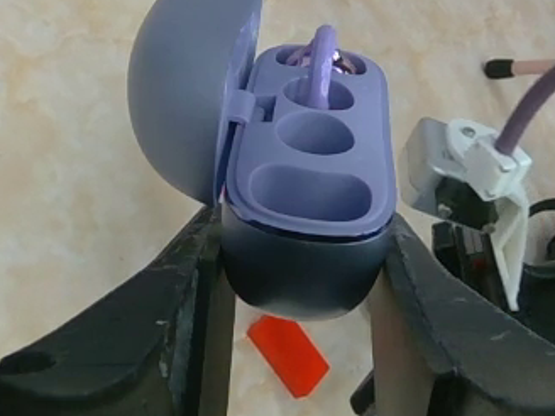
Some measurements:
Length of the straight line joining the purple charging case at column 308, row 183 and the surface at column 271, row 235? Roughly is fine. 13 mm
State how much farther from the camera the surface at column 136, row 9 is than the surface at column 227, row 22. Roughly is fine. 353 mm
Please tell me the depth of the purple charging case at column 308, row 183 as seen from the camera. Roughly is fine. 116 mm
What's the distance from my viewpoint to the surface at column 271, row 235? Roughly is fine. 107 mm
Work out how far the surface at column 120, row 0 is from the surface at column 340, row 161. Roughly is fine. 396 mm
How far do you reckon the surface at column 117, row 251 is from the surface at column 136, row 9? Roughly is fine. 168 mm
